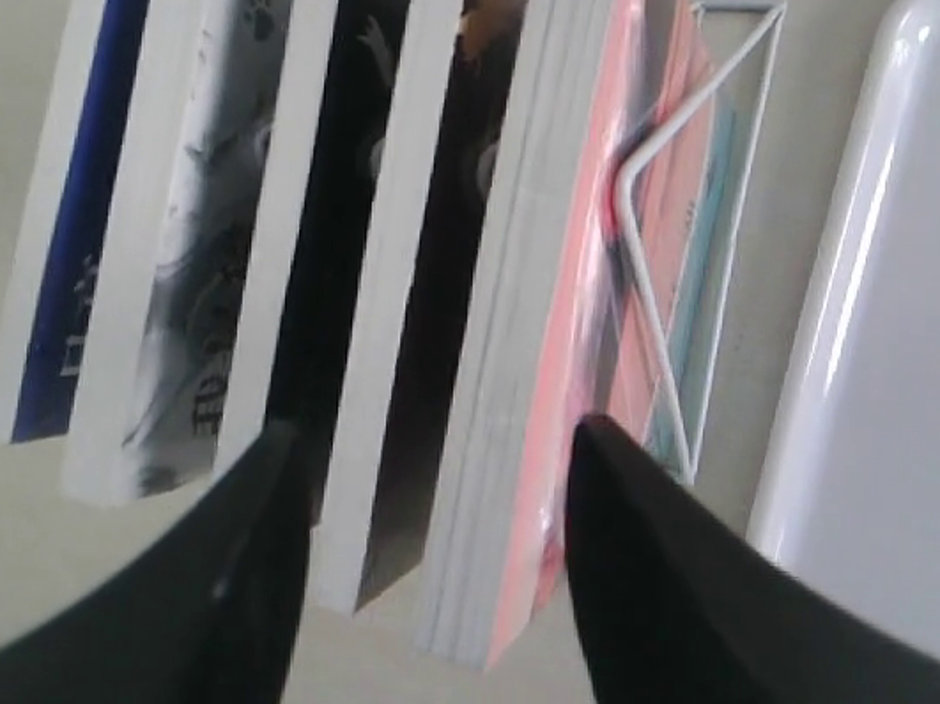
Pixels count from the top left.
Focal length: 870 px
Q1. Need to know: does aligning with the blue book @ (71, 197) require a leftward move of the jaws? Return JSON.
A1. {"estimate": true}

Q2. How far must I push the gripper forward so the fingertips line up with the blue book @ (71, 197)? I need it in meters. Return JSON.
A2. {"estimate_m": 0.112}

